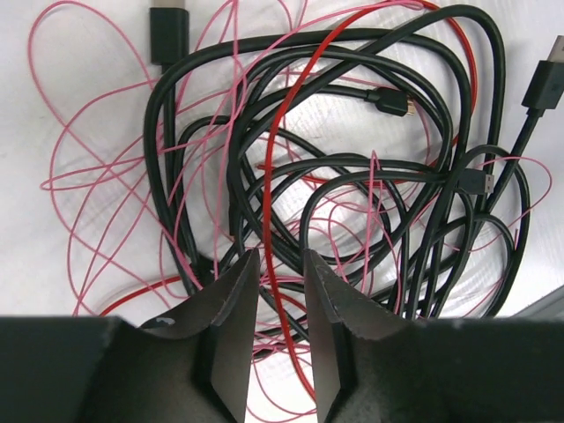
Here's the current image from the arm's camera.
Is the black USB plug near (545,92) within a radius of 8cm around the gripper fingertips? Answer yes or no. No.
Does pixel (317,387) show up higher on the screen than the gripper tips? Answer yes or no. No.
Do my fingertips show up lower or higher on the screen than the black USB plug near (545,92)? Lower.
